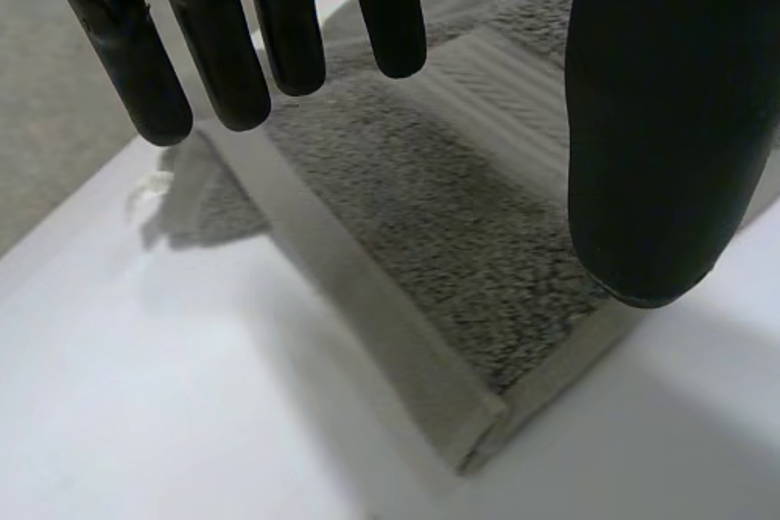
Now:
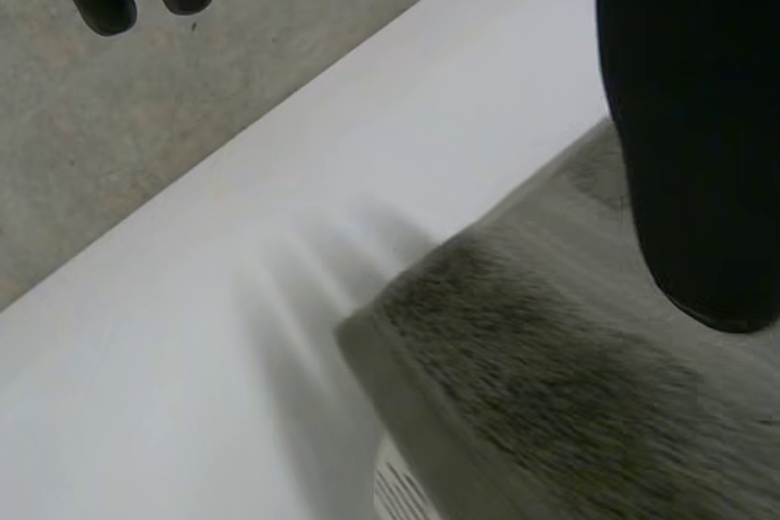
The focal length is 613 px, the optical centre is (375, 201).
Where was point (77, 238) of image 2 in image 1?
out of view
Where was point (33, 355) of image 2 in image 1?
out of view
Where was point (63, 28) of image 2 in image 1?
out of view
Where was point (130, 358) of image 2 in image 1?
[19, 322]
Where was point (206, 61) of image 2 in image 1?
[94, 77]
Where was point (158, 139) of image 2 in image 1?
[58, 151]
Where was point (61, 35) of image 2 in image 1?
out of view
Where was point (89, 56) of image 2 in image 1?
out of view
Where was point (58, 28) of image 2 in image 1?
out of view
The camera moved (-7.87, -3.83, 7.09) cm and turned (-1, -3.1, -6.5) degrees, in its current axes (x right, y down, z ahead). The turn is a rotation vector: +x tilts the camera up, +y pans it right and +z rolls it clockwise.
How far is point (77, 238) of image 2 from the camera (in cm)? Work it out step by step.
In image 1: out of view, so can't triangulate
Depth: about 53.8 cm
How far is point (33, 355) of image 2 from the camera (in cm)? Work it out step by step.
In image 1: out of view, so can't triangulate
Depth: about 39.9 cm
